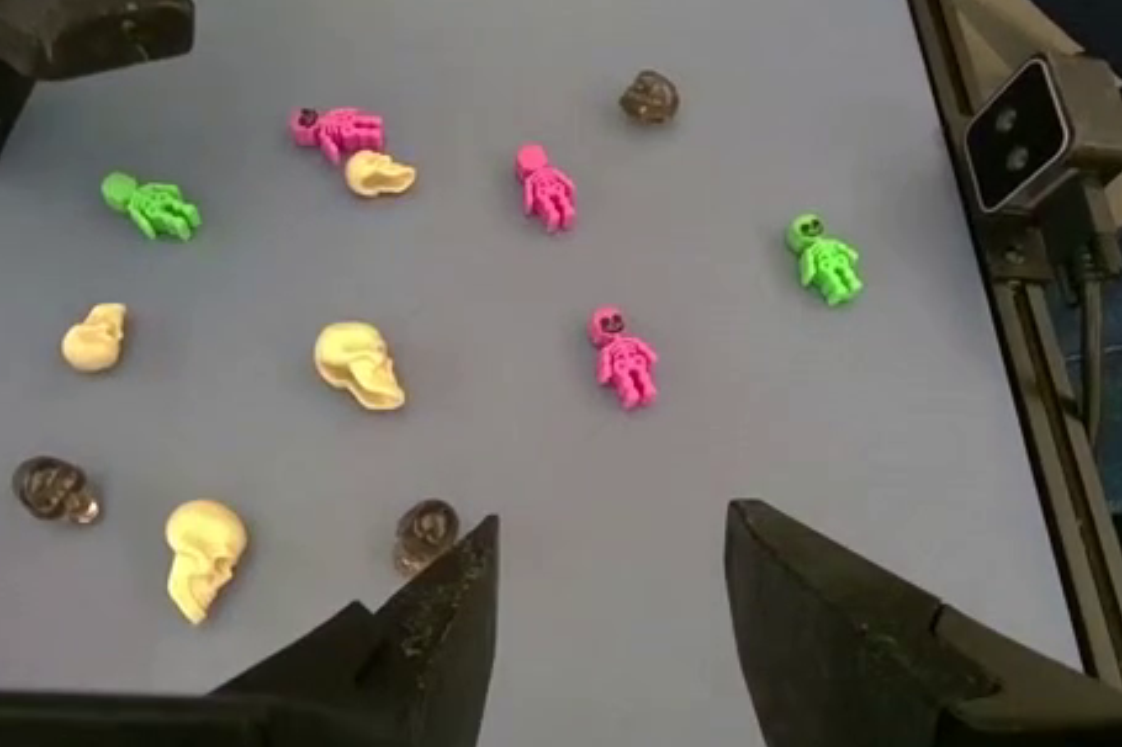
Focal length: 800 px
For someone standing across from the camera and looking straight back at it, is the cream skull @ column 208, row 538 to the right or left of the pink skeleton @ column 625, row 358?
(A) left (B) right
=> B
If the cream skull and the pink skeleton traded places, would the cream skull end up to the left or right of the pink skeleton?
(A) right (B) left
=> A
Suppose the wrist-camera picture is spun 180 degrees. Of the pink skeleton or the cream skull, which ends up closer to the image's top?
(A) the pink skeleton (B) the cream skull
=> B
